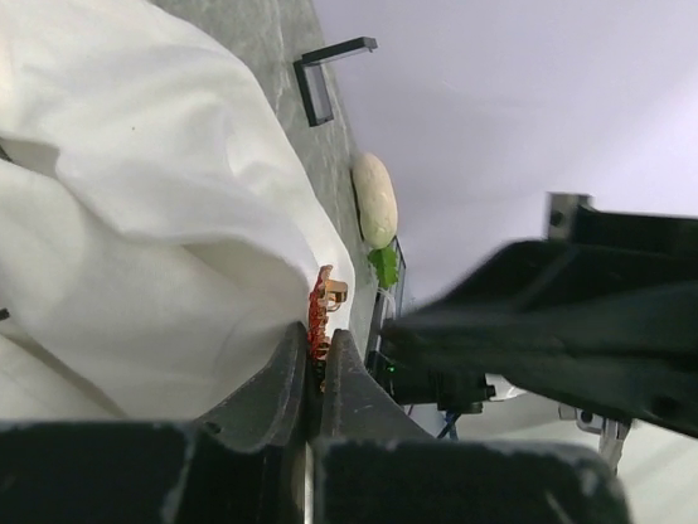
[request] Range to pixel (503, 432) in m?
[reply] 1.309
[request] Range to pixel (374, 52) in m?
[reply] 0.699
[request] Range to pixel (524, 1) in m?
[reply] 0.636
